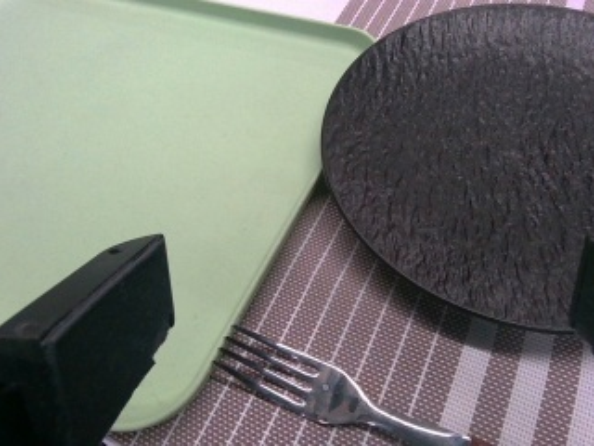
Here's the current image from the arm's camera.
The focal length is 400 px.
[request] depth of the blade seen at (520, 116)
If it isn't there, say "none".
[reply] none
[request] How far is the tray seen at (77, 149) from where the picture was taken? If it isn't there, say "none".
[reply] 0.274 m.
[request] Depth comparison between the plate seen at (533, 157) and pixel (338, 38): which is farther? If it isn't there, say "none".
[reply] Pixel (338, 38).
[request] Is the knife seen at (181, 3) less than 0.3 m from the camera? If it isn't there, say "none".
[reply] none
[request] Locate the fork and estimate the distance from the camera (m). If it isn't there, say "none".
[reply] (327, 389), 0.172 m
